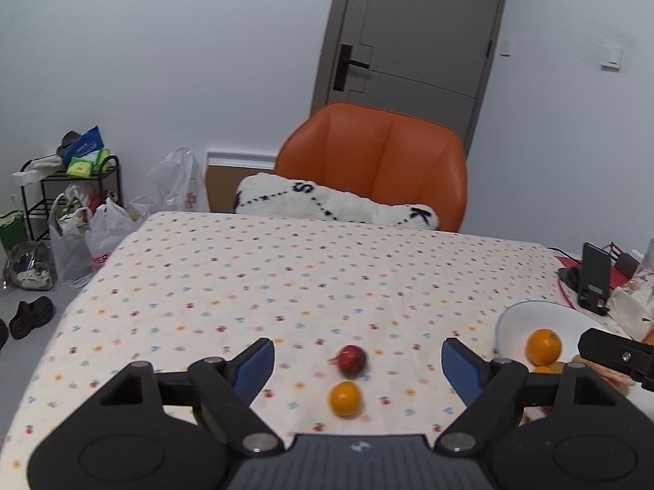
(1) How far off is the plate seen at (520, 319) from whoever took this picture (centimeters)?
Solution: about 32.9 cm
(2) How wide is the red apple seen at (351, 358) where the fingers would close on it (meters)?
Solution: about 0.025 m
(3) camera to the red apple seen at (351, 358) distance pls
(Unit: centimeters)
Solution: about 25.8 cm
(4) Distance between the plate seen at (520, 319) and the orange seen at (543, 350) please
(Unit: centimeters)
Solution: about 4.6 cm
